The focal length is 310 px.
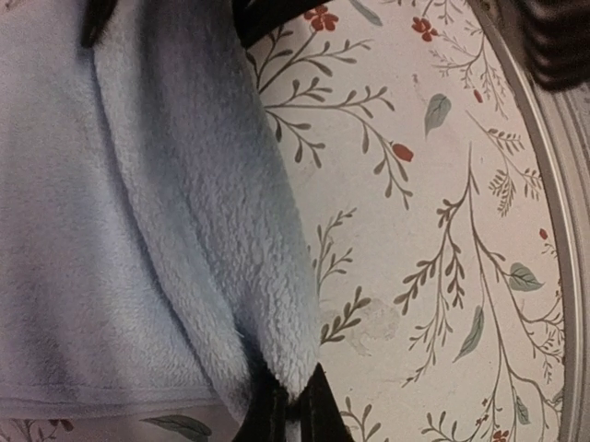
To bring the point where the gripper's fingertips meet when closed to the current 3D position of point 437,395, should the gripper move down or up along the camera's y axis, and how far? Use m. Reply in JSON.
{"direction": "down", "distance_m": 0.028}

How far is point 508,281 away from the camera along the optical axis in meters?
0.131

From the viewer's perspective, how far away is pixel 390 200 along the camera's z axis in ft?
0.408

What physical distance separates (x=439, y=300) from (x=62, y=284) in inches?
5.88

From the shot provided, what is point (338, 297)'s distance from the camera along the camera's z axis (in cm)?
11.4

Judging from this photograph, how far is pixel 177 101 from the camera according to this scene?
0.099 metres

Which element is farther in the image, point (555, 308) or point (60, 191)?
point (555, 308)

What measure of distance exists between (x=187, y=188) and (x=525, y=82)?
21.9cm

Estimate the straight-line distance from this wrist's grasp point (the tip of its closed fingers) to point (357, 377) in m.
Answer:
0.032

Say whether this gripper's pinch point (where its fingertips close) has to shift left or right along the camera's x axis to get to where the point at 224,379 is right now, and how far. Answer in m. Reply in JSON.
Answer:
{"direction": "left", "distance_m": 0.022}

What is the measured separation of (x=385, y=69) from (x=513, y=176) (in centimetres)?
9.0

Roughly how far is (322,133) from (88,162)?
0.091 m

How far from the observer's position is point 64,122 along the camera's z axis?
0.097 metres

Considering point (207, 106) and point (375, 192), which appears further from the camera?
point (375, 192)

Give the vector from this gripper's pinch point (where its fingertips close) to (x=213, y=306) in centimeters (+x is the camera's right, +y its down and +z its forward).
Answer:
(-2.4, -2.4, -0.3)

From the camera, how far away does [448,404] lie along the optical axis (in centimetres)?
11.5

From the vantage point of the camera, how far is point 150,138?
9.8 cm

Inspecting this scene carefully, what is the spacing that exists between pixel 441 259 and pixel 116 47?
161 millimetres

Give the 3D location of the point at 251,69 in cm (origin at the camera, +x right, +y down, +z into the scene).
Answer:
(-1.7, -6.2, 12.3)

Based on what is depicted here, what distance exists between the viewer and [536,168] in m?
0.148

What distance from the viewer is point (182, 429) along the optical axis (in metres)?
0.095

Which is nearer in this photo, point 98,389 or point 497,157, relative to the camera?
point 98,389

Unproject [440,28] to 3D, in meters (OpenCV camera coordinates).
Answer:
(0.088, -0.113, 0.151)

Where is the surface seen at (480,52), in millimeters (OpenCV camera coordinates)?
(119, -104, 155)

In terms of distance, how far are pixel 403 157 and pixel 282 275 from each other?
0.077 metres
